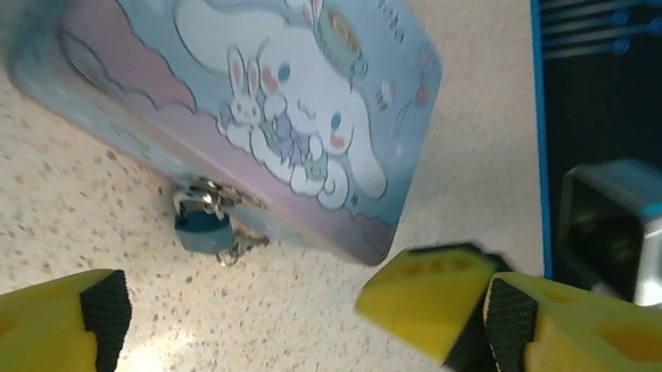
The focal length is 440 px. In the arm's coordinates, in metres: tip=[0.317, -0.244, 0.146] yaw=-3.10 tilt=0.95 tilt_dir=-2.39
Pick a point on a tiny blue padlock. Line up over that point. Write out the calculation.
Tiny blue padlock: at (203, 233)
Going straight down, the gripper lands at: (74, 230)
Error right in the picture: about 0.043 m
Error up in the picture: about -0.002 m
Picture right, in the arm's axes = (cos(yaw), sin(yaw)) = (cos(-3.10), sin(-3.10)) = (-0.999, -0.042)
Picture up, in the arm's axes = (-sin(yaw), cos(yaw)) = (0.042, -0.999)
Move = error right * picture right + error up * picture up = 0.043 * (-0.999, -0.042) + (-0.002) * (0.042, -0.999) = (-0.043, 0.000) m
New position = tip + move = (0.317, -0.244) + (-0.043, 0.000) = (0.274, -0.244) m
Length of the move = sqrt((-0.043)^2 + 0.000^2) = 0.043 m
Lined up before moving (within 0.02 m)? 0.043 >= 0.02, so no
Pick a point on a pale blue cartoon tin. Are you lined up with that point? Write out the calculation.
Pale blue cartoon tin: at (236, 47)
Going straight down, the gripper lands at: (74, 230)
Error right in the picture: about 0.024 m
Error up in the picture: about 0.069 m
Picture right, in the arm's axes = (cos(yaw), sin(yaw)) = (cos(-3.10), sin(-3.10)) = (-0.999, -0.042)
Picture up, in the arm's axes = (-sin(yaw), cos(yaw)) = (0.042, -0.999)
Move = error right * picture right + error up * picture up = 0.024 * (-0.999, -0.042) + 0.069 * (0.042, -0.999) = (-0.021, -0.070) m
New position = tip + move = (0.317, -0.244) + (-0.021, -0.070) = (0.296, -0.314) m
Length of the move = sqrt((-0.021)^2 + (-0.070)^2) = 0.073 m
Lined up (within 0.02 m)? 0.073 >= 0.02, so no
